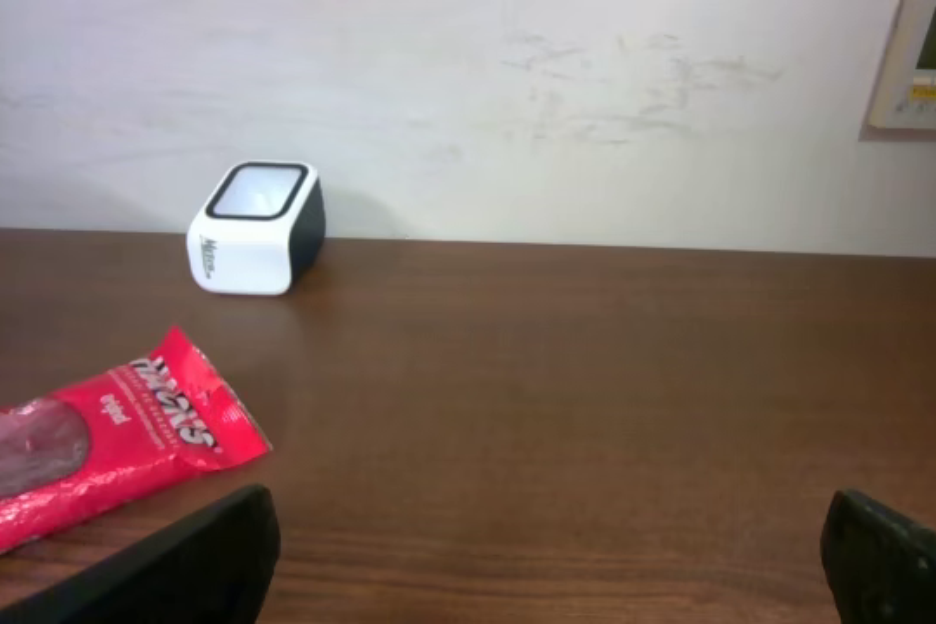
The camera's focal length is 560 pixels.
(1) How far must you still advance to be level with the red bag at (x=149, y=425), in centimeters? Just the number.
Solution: 18.3
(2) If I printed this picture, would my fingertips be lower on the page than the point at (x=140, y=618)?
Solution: no
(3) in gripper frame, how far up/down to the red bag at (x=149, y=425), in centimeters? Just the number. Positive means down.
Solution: 11.7
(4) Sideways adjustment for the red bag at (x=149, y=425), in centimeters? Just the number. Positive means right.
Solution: -22.4
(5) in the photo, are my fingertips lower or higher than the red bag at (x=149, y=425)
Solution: lower
